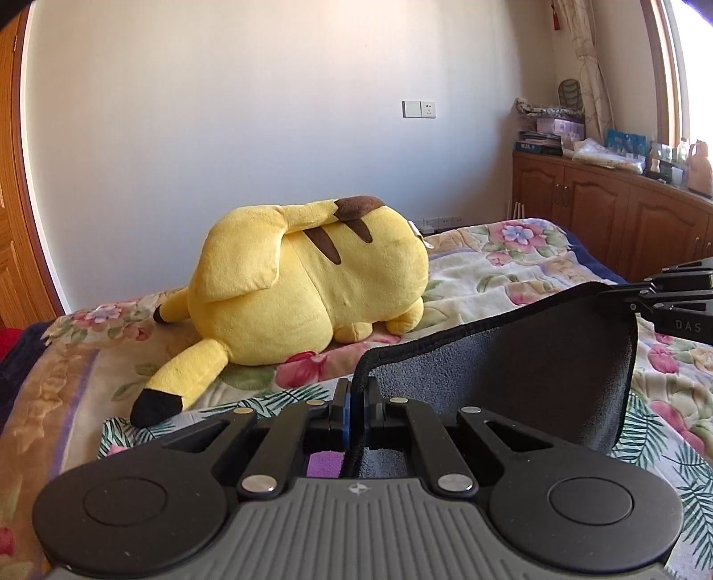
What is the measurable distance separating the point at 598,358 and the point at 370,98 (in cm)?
144.9

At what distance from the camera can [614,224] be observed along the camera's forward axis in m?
1.056

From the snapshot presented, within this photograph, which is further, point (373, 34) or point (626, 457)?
point (373, 34)

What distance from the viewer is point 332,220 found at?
0.482m

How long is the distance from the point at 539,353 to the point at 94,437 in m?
0.509

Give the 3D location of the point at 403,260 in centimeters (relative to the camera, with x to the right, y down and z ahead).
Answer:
(6.5, -7.3, 49.3)

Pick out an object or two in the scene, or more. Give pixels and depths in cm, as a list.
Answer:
- big yellow plush toy [308, 286]: 46.4 cm
- dark grey towel [513, 357]: 18.1 cm
- wooden cabinet [615, 210]: 102.9 cm
- floral bedspread [504, 263]: 74.3 cm

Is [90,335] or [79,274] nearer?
[90,335]

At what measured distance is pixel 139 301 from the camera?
2.181 feet

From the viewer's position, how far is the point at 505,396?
0.586ft

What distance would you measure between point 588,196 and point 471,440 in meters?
1.549

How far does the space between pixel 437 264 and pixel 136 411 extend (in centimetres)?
65.5

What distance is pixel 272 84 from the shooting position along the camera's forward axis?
3.672 feet

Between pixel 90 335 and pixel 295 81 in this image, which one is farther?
pixel 295 81

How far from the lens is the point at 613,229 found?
1.067m

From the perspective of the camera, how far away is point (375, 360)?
0.156 metres

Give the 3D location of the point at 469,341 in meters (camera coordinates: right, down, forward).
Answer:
(0.060, 0.017, 0.175)

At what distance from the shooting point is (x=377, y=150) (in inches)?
54.28
